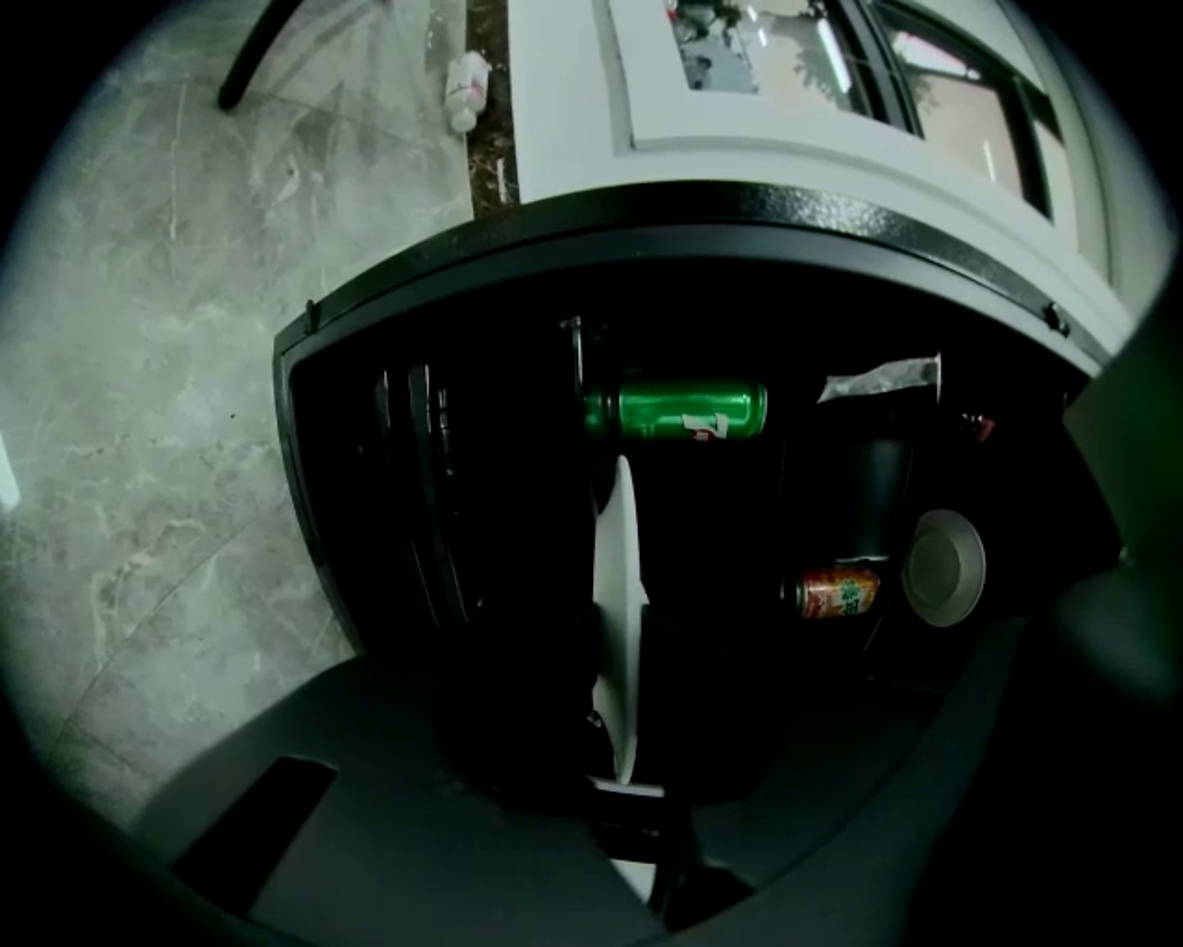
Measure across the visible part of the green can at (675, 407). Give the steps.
Physical size ≈ 4.3 cm
Opposite edges: (675, 381), (675, 439)
Apparent size = 439 - 381 = 58 px
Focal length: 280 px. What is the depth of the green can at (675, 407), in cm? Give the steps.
Depth = focal length * physical size / apparent size = 280 * 4.3 / 58 = 20.8 cm
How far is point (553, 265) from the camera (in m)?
0.08
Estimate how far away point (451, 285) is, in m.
0.09
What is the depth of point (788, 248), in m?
0.07
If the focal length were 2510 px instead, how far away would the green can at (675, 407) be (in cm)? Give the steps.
Depth = focal length * physical size / apparent size = 2510 * 4.3 / 58 = 186.1 cm
